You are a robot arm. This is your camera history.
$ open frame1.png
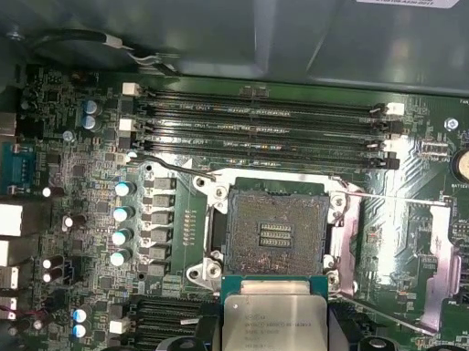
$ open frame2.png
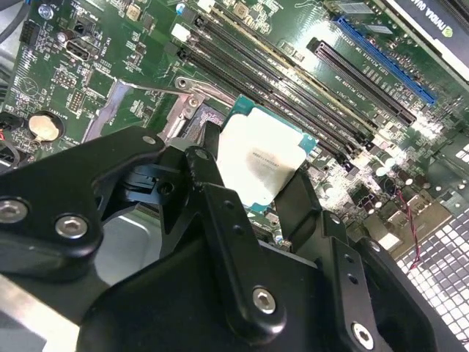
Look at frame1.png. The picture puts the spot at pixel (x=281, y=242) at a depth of 22 cm.
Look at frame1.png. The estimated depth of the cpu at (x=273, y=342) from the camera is 14 cm.
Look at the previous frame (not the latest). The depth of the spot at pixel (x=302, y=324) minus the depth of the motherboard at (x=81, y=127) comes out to -8 cm.
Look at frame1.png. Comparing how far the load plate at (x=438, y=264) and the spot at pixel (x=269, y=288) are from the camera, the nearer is the spot at pixel (x=269, y=288).
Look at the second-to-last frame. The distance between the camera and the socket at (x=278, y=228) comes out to 22 cm.
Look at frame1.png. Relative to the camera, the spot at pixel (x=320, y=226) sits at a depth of 21 cm.
